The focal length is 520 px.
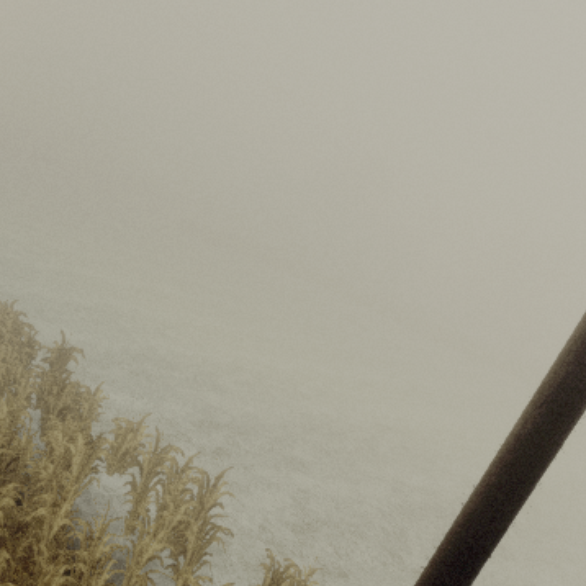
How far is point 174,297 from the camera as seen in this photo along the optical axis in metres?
33.6

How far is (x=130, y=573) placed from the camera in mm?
8510

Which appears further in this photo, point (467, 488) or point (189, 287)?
point (189, 287)

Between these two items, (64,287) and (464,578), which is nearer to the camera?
(464,578)

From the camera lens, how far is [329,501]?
1522 centimetres

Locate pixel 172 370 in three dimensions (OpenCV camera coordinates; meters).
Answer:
(-4.86, 3.18, 20.41)

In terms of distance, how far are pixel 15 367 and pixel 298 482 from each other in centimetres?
883

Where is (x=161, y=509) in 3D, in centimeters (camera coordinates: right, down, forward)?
(-289, 478, 1074)

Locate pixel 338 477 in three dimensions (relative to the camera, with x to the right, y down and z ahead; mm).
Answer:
(1482, 6206, 17095)

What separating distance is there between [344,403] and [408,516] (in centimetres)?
954

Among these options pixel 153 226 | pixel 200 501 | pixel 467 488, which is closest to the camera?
pixel 200 501

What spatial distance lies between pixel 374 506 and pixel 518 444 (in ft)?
47.6

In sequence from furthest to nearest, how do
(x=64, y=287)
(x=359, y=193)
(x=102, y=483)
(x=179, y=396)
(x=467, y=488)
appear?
(x=359, y=193) > (x=64, y=287) > (x=467, y=488) > (x=179, y=396) > (x=102, y=483)

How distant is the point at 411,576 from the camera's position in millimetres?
13151

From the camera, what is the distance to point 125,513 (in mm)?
10729

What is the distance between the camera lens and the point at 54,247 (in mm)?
33146

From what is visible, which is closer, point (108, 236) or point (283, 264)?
point (108, 236)

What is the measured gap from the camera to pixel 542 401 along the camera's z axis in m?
2.90

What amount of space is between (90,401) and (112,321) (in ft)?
37.5
